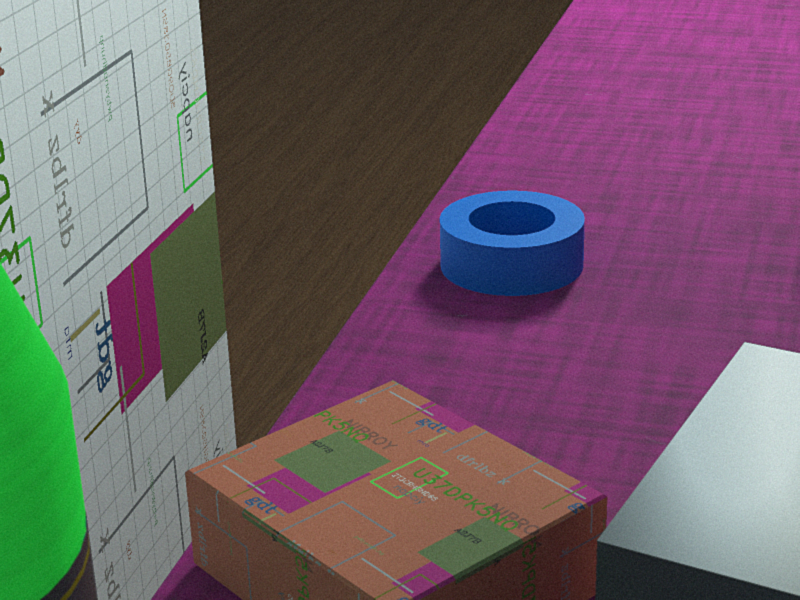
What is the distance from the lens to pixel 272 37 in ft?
12.965

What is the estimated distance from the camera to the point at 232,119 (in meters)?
3.420

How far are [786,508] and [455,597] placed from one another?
100 mm

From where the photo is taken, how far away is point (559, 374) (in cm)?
52.4

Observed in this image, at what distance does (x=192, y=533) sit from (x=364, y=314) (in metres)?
0.156

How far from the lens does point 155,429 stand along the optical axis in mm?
1245

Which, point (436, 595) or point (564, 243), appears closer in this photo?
point (436, 595)

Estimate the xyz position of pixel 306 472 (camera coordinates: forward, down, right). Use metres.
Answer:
(0.418, 0.045, -0.024)

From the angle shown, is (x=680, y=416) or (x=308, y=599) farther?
(x=680, y=416)

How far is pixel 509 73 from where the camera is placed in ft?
11.964

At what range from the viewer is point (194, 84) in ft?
4.107

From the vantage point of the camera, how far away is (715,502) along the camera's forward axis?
0.306 metres

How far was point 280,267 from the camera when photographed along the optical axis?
2.738m

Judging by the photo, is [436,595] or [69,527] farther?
[436,595]

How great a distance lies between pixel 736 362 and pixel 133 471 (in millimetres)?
908

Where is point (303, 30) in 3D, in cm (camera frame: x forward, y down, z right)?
(399.8, -66.7, -23.9)

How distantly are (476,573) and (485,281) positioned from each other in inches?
8.27
